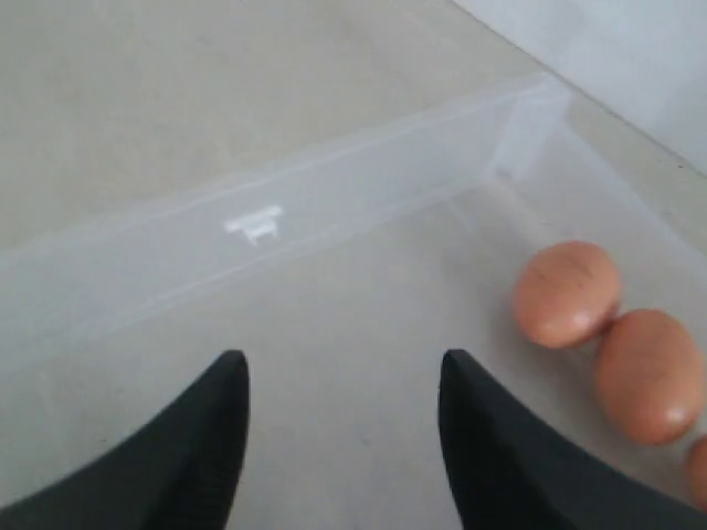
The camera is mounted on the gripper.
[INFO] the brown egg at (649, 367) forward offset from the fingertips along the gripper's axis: 9 cm
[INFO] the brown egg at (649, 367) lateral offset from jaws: 12 cm to the right
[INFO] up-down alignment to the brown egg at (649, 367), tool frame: 5 cm down
